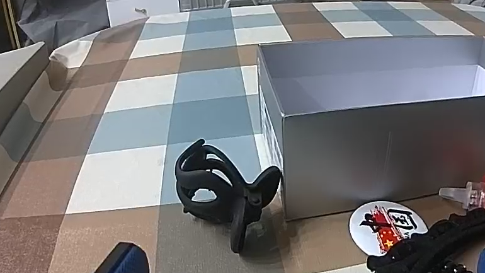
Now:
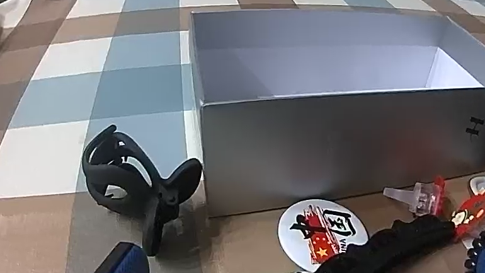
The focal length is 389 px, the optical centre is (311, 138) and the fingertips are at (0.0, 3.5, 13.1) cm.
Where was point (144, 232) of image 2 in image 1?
[232, 232]
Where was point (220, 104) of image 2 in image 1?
[297, 116]
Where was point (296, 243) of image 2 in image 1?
[366, 237]
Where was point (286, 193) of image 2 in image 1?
[353, 196]
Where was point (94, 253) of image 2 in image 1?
[179, 255]
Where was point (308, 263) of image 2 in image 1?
[377, 251]
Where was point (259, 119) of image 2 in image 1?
[330, 129]
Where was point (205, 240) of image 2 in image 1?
[284, 240]
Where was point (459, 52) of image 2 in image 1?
out of view
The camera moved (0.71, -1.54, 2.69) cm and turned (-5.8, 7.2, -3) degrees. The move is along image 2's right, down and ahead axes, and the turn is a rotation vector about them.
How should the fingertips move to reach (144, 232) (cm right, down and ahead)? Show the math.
Match in image 1: (232, 232)
Lens distortion: too large to triangulate
Depth by eye ≈ 14.3 cm
Right of the camera ≈ -6.8 cm
Down from the camera ≈ 3.8 cm
Offset = (right, down, depth) − fingertips = (-6.8, 3.8, 14.3) − (0.0, 3.5, 13.1) = (-6.8, 0.3, 1.2) cm
Between the fingers? no
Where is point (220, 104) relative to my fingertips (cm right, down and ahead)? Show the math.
Match in image 1: (297, 116)
Lens distortion: small
With the camera's turn undone = (297, 116) rotated by (5.8, -7.2, 3) degrees = (249, 74)
Disparity in y = 74 − 104 = -30 px
Pixels from centre = 74 − 138 = -64 px
Depth = (focal length × move down − pixels from centre × move ahead) ÷ disparity = (389 × (-1.54) − (-64) × 2.69) ÷ (-30) = (-599.06 − (-172.16)) ÷ (-30) = -426.9 ÷ (-30) = 14.2 cm
Right of the camera = (x − centre x) × depth ÷ focal length = (220 − 311) × 14.2 ÷ 389 = -3.3 cm
Down from the camera = (y − centre y) × depth ÷ focal length = (104 − 138) × 14.2 ÷ 389 = -1.2 cm
Offset = (right, down, depth) − fingertips = (-3.3, -1.2, 14.2) − (0.0, 3.5, 13.1) = (-3.3, -4.7, 1.1) cm
Between the fingers? no
